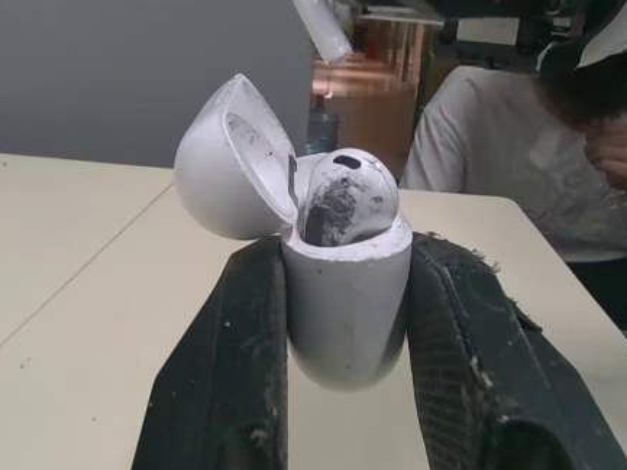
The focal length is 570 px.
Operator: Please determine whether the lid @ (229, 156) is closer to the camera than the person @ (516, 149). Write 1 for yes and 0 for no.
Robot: 1
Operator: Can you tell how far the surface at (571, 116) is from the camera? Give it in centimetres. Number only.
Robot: 88.5
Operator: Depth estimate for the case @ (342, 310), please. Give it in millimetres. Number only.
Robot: 83
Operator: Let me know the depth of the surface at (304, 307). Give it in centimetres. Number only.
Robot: 8.5
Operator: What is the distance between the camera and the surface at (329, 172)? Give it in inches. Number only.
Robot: 3.3
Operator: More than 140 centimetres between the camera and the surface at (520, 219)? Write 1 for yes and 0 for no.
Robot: 0
